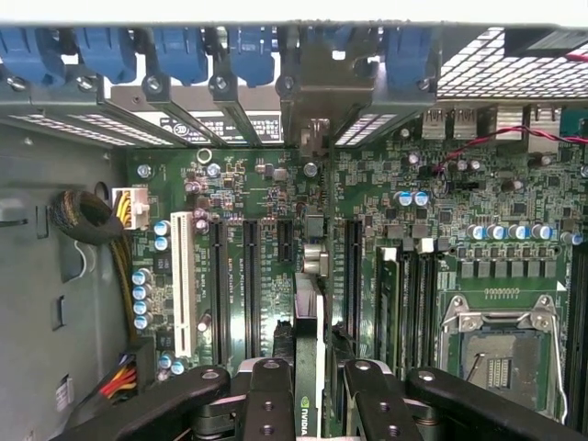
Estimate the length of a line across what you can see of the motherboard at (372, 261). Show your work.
Real size ≈ 27.5 cm
Edge pixels: (133, 237), (569, 282)
Apparent size = √((569 - 133)² + (282 - 237)²) = 438 px
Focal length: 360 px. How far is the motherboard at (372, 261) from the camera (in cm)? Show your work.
Depth = focal length · real size / apparent size = 360 · 27.5 / 438 = 22.6 cm
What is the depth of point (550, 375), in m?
0.230
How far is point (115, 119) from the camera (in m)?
0.132
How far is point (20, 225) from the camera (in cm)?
14.2
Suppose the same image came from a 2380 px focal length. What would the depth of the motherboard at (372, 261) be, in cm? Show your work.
Depth = focal length · real size / apparent size = 2380 · 27.5 / 438 = 149.4 cm
